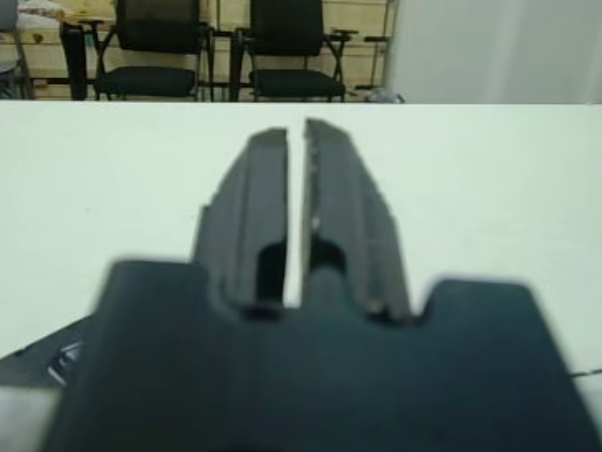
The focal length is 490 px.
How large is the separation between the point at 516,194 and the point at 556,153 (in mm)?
153

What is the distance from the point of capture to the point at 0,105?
56.7 centimetres

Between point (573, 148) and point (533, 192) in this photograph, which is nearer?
point (533, 192)

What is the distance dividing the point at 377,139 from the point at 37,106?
40.7 centimetres

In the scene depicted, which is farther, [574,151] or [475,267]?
[574,151]

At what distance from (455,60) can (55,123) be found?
2.59 metres

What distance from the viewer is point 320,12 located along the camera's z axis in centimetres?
254.6

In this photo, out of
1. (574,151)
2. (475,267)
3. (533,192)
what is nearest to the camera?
(475,267)

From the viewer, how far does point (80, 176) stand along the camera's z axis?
1.301 ft

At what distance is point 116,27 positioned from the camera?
2.32 meters

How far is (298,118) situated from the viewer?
1.957 ft

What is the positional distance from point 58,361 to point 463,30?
2866 millimetres

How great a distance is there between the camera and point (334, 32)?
270.9 cm

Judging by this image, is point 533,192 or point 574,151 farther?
point 574,151

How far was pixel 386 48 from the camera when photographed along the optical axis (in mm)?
2838

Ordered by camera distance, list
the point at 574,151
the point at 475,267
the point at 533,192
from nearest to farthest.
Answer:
the point at 475,267, the point at 533,192, the point at 574,151

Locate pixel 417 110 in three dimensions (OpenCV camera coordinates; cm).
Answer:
(16.1, -16.0, 66.6)

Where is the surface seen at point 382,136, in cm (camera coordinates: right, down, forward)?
(9.2, -10.1, 54.4)

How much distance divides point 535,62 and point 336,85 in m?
1.20

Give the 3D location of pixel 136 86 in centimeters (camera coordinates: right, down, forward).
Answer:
(-72.5, -61.1, 208.3)

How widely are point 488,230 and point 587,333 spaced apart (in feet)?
0.36

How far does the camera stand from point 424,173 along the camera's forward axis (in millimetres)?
453

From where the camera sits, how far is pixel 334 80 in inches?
97.27
